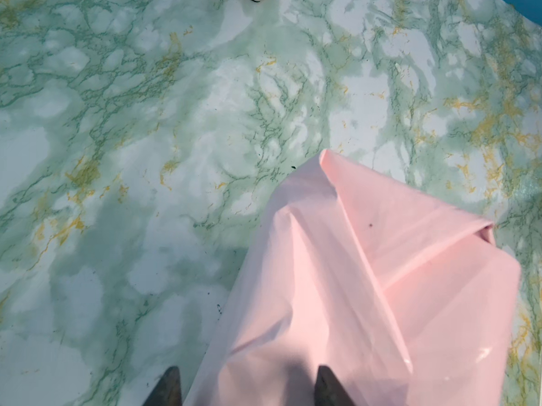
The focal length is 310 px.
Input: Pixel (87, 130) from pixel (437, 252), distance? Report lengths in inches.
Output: I get 9.2 inches.
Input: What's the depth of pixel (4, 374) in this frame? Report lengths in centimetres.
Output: The depth is 16.3 centimetres.
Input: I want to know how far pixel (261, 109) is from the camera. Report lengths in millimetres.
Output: It's 282 millimetres away.
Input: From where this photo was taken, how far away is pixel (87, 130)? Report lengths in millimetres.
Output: 222 millimetres from the camera.
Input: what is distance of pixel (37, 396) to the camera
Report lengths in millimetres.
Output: 166 millimetres.
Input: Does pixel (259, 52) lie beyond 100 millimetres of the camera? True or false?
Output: True
